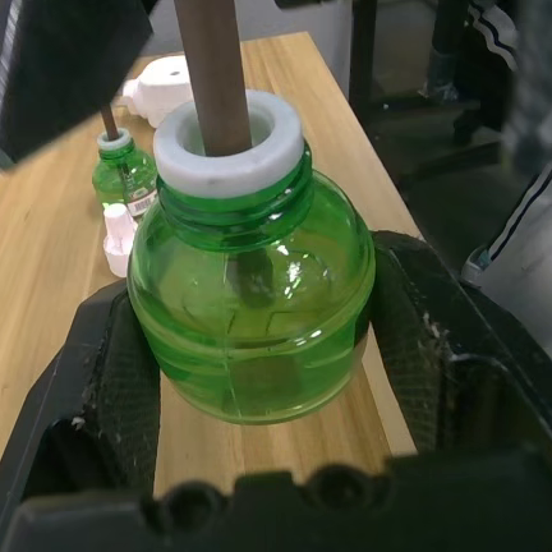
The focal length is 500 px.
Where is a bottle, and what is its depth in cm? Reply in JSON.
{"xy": [249, 309], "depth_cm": 7.6}
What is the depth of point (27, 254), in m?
0.34
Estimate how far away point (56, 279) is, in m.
0.31
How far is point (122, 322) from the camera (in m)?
0.08
